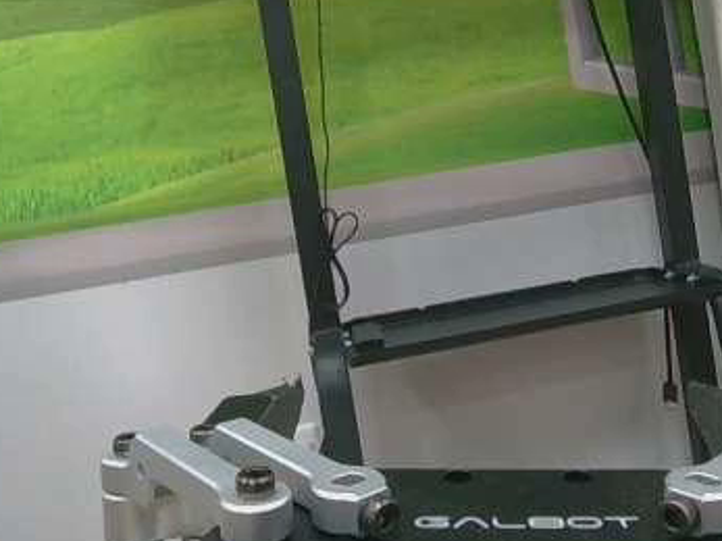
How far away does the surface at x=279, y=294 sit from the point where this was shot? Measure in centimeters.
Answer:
about 126.3 cm
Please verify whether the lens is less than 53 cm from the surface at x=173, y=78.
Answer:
nope
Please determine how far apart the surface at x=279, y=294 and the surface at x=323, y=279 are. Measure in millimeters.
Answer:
about 168 mm
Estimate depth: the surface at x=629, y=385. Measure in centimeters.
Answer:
about 128.3 cm
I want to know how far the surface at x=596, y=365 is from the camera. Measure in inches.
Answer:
about 50.4 in
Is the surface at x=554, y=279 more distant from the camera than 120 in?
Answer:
nope
